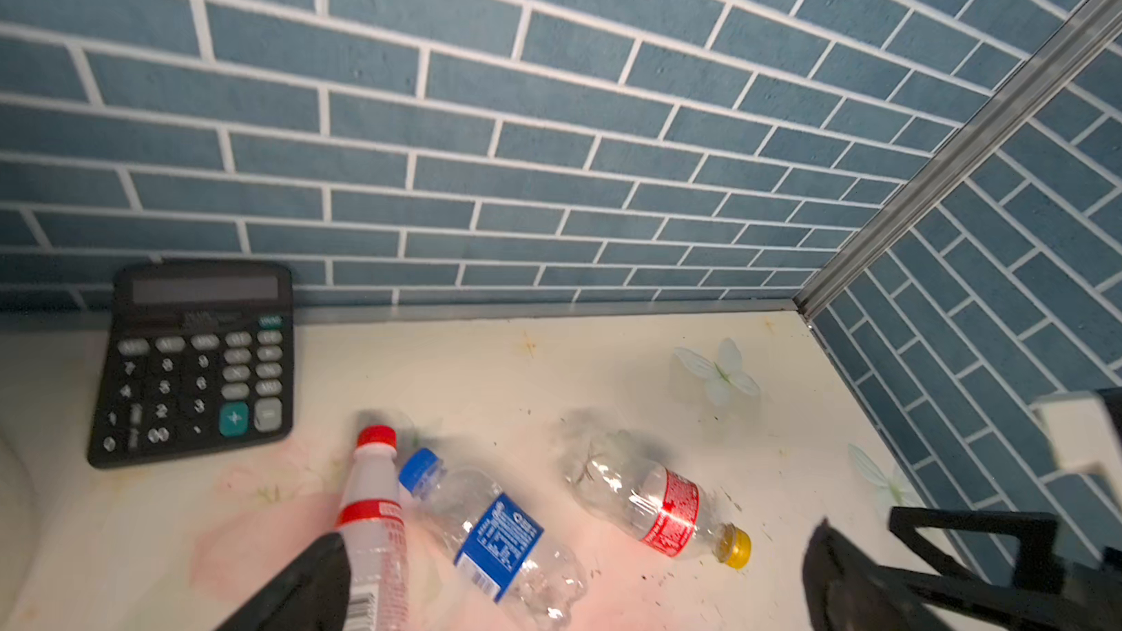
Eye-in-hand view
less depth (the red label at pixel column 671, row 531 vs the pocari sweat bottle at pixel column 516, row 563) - The pocari sweat bottle
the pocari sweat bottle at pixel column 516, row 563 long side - 15.8cm
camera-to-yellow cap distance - 40.4cm
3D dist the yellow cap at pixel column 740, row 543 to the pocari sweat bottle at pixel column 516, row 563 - 20.6cm
